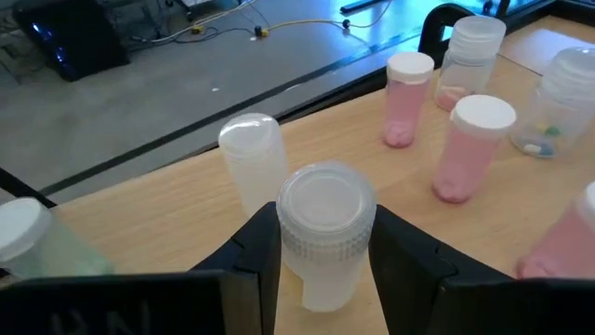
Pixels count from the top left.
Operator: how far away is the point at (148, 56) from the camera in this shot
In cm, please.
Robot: About 237 cm.
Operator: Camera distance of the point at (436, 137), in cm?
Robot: About 22 cm.
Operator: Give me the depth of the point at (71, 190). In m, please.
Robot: About 1.48 m.
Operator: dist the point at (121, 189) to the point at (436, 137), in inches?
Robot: About 9 in.
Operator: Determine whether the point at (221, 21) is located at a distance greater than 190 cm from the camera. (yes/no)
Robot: Yes.
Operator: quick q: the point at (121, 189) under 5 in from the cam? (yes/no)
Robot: No.
